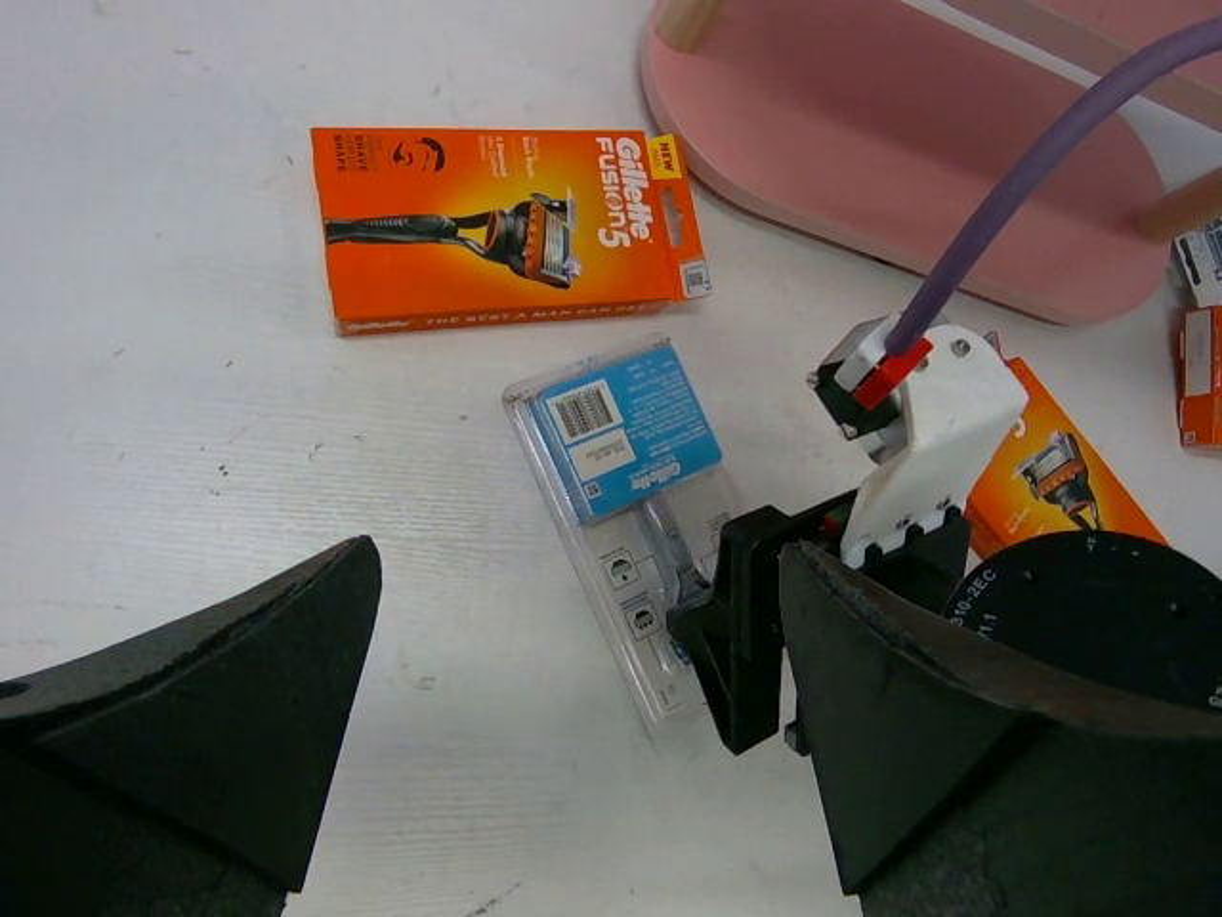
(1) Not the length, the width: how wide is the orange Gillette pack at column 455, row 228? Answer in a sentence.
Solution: My estimate is 10.1 cm.
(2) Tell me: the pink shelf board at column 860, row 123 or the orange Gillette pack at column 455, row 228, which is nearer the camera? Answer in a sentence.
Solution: It looks like the orange Gillette pack is nearer.
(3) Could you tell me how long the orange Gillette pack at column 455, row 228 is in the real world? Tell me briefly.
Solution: 19.4 cm, roughly.
